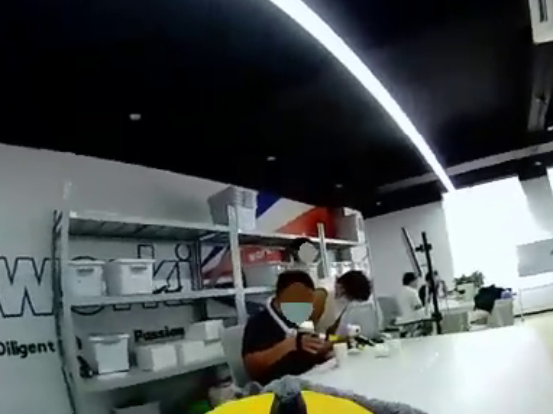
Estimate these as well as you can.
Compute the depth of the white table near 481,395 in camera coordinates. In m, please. The white table near 481,395 sits about 0.651 m away.
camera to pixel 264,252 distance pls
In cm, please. 393.6 cm or so.
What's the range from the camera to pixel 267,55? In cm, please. 217.7 cm, roughly.
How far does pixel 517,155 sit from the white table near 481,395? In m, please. Around 5.170 m, point to point.
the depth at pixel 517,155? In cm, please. Approximately 406.1 cm.
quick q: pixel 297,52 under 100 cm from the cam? No
